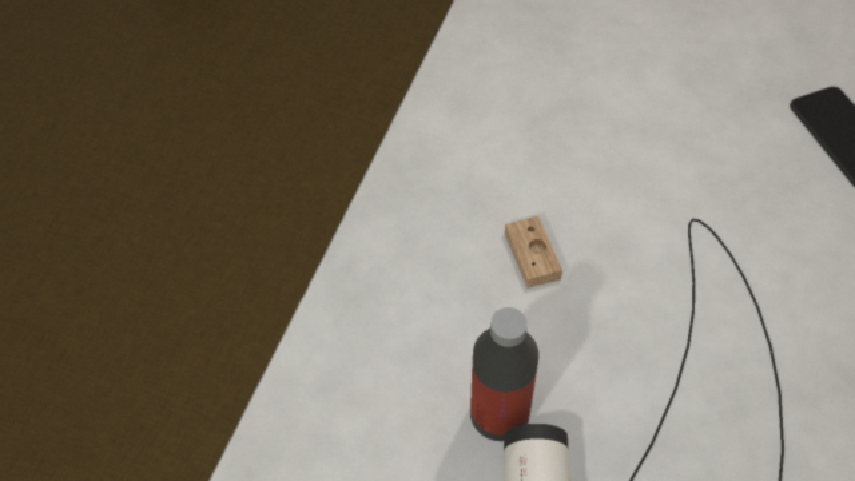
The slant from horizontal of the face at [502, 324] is 0 deg.
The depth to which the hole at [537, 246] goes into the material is 10mm.
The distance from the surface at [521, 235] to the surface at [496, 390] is 240mm.
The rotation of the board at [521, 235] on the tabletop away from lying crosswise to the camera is 73 deg.
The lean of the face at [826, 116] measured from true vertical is 90 deg.
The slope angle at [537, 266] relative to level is 2 deg.
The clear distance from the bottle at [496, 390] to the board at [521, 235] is 116mm.
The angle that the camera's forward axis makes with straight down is 35 deg.
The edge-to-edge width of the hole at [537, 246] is 19mm.
